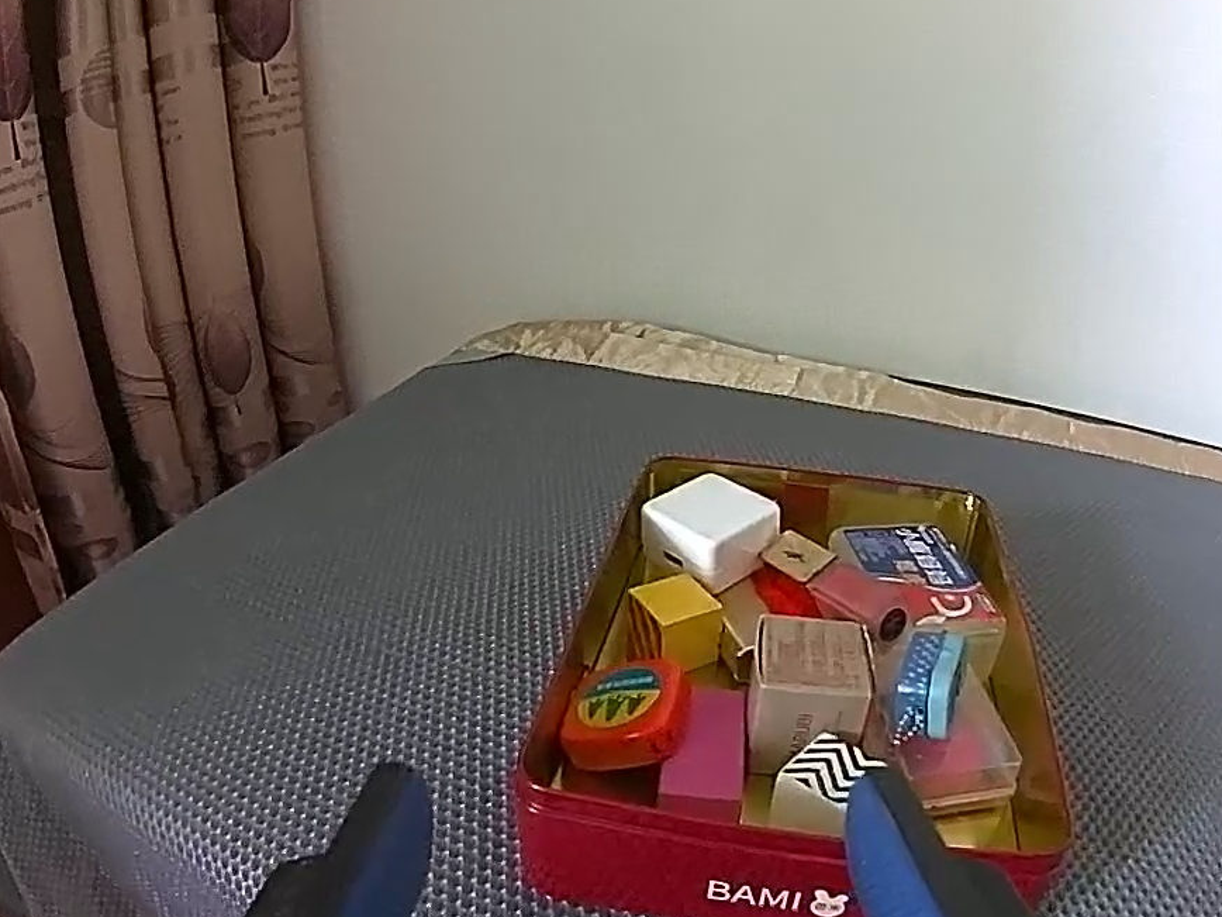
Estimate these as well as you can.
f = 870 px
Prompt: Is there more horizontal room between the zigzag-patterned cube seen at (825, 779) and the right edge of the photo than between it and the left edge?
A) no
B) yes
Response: A

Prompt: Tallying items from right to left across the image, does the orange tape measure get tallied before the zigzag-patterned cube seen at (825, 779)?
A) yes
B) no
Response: B

